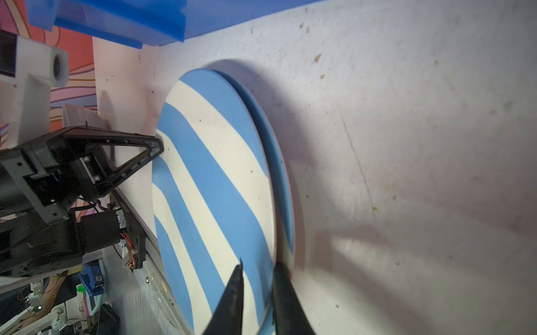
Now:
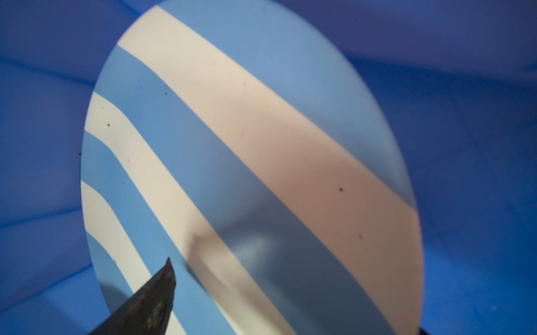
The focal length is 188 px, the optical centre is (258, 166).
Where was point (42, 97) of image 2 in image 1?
out of view
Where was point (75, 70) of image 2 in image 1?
out of view
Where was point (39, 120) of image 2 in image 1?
out of view
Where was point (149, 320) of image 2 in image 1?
on the gripper
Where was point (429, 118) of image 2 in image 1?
out of view
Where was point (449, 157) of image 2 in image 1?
out of view
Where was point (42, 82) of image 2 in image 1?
out of view
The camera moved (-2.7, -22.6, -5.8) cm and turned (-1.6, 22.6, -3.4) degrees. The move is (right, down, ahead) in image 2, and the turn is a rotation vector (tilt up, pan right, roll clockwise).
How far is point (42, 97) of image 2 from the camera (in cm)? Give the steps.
Same point in image 1: out of view, so can't triangulate
Depth by eye ~ 11.8 cm
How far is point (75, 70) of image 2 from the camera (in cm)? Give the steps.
Same point in image 1: out of view, so can't triangulate
Depth by eye ~ 12.7 cm
